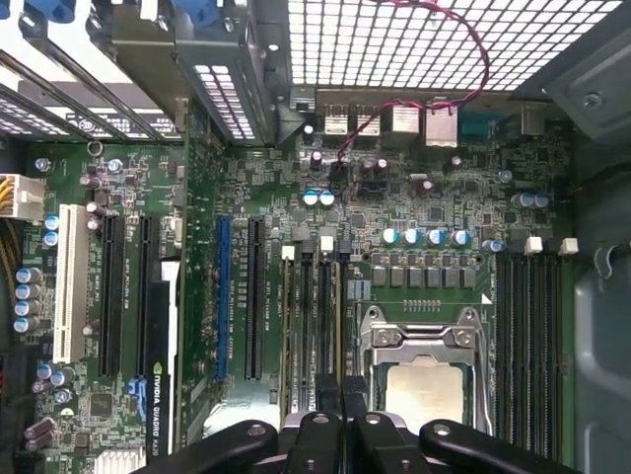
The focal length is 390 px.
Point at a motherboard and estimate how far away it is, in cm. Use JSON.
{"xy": [200, 276], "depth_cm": 17.7}
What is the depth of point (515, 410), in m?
0.222
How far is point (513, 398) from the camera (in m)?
0.223
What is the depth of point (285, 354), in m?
0.200
